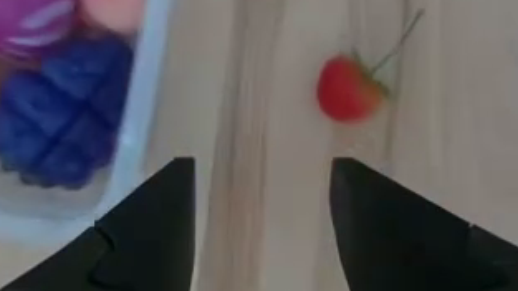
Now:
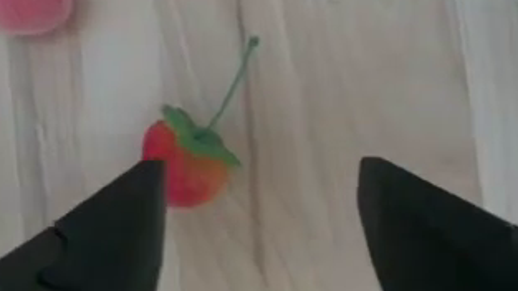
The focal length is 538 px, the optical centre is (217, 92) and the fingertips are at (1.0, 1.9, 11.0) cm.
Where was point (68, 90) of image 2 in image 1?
[272, 22]
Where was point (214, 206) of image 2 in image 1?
[363, 126]
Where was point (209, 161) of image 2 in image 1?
[375, 88]
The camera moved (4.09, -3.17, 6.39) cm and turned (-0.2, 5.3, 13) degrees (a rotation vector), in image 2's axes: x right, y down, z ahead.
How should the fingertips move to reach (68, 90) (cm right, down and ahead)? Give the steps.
Same point in image 1: (272, 22)
Lens distortion: small
With the camera's turn undone = (272, 22) rotated by (0.2, -5.3, -13) degrees = (205, 15)
Disparity in x = 205 - 68 = 137 px
Pixels from centre = 205 - 217 = -12 px
Depth = (focal length × move right - pixels from centre × move ahead) / disparity = (538 × 4.09 - (-12) × 6.39) / 137 = (2200.42 - (-76.68)) / 137 = 2277.1 / 137 = 16.6 cm
Right of the camera = (x - centre x) × depth / focal length = (68 - 217) × 16.6 / 538 = -4.6 cm
Down from the camera = (y - centre y) × depth / focal length = (90 - 92) × 16.6 / 538 = -0.1 cm
From the fingertips = (right, down, depth) - fingertips = (-4.6, -0.1, 16.6) - (1.0, 1.9, 11.0) = (-5.6, -2.0, 5.6) cm
Between the fingers? no
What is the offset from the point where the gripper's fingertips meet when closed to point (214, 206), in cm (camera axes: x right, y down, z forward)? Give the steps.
Same point in image 1: (363, 126)
Lens distortion: small
With the camera's turn undone = (363, 126) rotated by (0.2, -5.3, -13) degrees = (315, 96)
Disparity in y = 96 - 206 = -110 px
Pixels from centre = 96 - 92 = 4 px
Depth = (focal length × move down - pixels from centre × move ahead) / disparity = (538 × (-3.17) - 4 × 6.39) / (-110) = (-1705.46 - 25.56) / (-110) = -1731.02 / (-110) = 15.7 cm
Right of the camera = (x - centre x) × depth / focal length = (214 - 217) × 15.7 / 538 = -0.1 cm
Down from the camera = (y - centre y) × depth / focal length = (206 - 92) × 15.7 / 538 = 3.3 cm
From the fingertips = (right, down, depth) - fingertips = (-0.1, 3.3, 15.7) - (1.0, 1.9, 11.0) = (-1.1, 1.4, 4.7) cm
Between the fingers? no
